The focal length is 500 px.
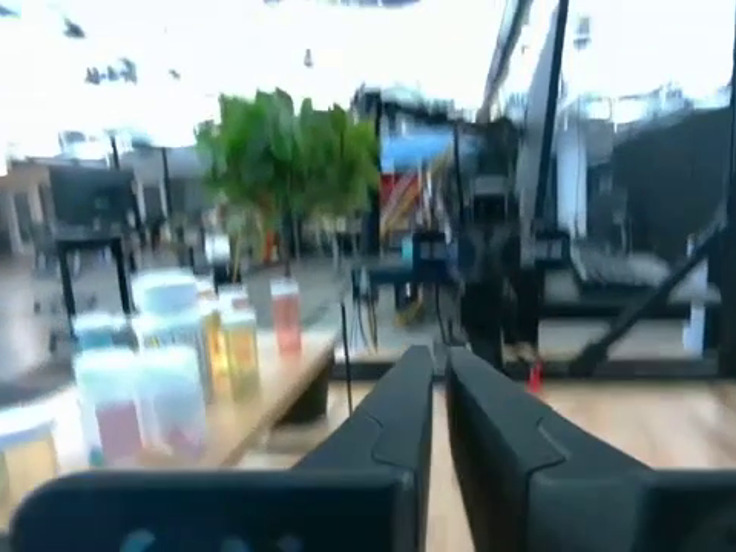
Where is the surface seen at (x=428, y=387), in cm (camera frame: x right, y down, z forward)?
(1.0, 1.9, 8.3)

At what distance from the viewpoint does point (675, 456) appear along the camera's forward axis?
41.7 cm

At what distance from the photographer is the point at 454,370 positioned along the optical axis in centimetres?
9.1

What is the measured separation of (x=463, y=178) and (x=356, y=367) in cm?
27.6

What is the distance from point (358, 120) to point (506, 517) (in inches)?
23.04

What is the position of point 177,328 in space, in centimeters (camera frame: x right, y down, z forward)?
(-13.0, 3.6, 34.6)

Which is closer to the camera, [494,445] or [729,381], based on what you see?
[494,445]

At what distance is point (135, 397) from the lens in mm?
280

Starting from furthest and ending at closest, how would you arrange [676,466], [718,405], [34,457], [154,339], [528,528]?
[718,405], [676,466], [154,339], [34,457], [528,528]

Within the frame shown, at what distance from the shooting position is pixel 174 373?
0.292 metres

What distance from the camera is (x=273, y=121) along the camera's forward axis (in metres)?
0.566

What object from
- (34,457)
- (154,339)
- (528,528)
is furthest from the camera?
(154,339)

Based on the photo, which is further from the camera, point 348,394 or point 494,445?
point 348,394

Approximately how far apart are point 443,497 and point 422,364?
0.343m

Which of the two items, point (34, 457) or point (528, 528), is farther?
point (34, 457)

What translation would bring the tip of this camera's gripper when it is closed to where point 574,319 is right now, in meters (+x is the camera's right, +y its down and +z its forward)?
(0.299, 0.047, 0.631)

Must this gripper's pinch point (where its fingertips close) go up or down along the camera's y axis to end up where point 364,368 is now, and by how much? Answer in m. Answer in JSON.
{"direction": "down", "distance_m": 0.100}

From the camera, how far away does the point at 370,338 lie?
74.0 centimetres

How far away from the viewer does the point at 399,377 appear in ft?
0.286

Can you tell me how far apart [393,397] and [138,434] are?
0.241 m

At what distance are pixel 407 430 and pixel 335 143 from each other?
0.561m

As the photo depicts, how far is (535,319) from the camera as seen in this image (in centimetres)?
74.3

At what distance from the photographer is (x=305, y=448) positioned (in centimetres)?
48.0

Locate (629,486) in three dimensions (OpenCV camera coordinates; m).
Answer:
(0.020, 0.016, 0.036)

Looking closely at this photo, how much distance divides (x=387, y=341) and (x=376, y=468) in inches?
26.31

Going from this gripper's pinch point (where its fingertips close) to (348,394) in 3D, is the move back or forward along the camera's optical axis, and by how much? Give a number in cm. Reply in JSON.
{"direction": "forward", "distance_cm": 46.9}

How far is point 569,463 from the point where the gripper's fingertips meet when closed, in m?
0.052
